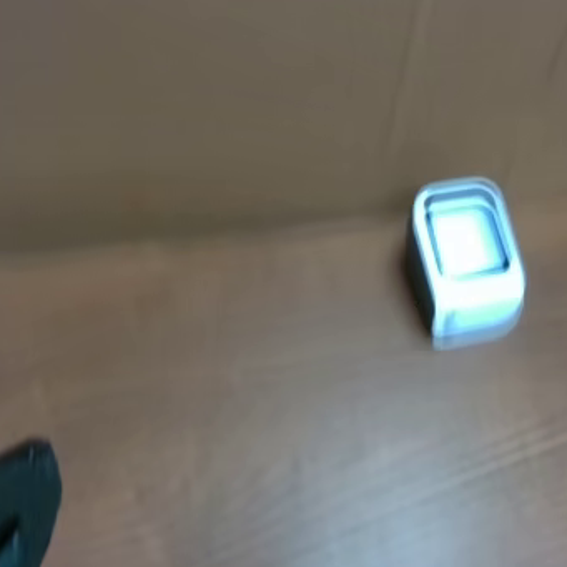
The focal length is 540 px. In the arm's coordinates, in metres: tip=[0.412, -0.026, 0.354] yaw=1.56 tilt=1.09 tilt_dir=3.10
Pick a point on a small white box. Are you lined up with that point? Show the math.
Small white box: at (464, 266)
Where the gripper would land if it went straight down: below the image
Offset right in the image ≈ 0.137 m
Offset up in the image ≈ 0.272 m
Image right, in the arm's axes = (cos(yaw), sin(yaw)) = (cos(1.56), sin(1.56)) = (0.011, 1.000)
Image up, in the arm's axes = (-sin(yaw), cos(yaw)) = (-1.000, 0.011)
Move = offset right · image right + offset up · image up = 0.137 · (0.011, 1.000) + 0.272 · (-1.000, 0.011) = (-0.270, 0.140) m
Target = tip + move = (0.412, -0.026) + (-0.270, 0.140) = (0.142, 0.114) m
Length of the move = √((-0.270)² + 0.140²) = 0.304 m
Lined up (within 0.02 m)? 0.304 ≥ 0.02, so no
